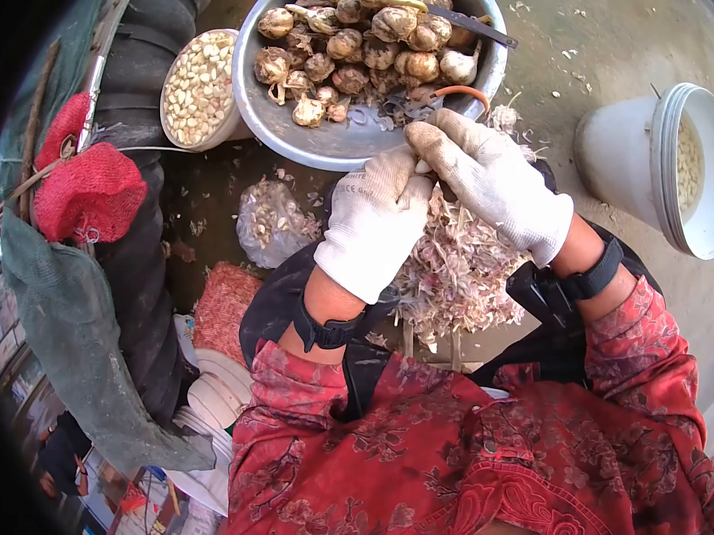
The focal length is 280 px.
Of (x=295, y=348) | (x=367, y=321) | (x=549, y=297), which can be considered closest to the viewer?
(x=549, y=297)

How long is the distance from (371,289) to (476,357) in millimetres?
740

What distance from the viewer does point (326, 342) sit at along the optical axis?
0.230 meters

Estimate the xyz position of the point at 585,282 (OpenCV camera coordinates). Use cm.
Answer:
(17.1, 1.1, 15.4)

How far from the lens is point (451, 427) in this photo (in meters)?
0.205

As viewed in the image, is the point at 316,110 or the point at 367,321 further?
the point at 316,110

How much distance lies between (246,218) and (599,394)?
2.703ft

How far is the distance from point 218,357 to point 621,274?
0.822 m

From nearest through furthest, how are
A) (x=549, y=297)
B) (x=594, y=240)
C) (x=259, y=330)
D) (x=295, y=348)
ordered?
(x=594, y=240)
(x=549, y=297)
(x=295, y=348)
(x=259, y=330)

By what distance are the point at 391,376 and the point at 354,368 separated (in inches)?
2.33

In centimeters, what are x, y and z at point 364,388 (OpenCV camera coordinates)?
(0.7, 16.3, 34.6)

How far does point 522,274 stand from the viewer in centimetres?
20.0

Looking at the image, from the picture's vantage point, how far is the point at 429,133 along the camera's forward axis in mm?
167

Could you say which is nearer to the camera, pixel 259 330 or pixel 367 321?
pixel 367 321

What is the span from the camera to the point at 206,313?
27.50 inches

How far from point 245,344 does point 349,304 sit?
0.175 m

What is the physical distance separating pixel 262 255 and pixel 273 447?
59.0cm

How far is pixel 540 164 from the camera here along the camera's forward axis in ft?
1.601

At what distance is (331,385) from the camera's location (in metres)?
0.258

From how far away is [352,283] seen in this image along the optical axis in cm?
20.3

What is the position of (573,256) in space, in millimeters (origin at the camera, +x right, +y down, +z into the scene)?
(152, -8, 151)

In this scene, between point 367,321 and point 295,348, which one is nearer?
point 295,348

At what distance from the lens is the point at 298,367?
242mm
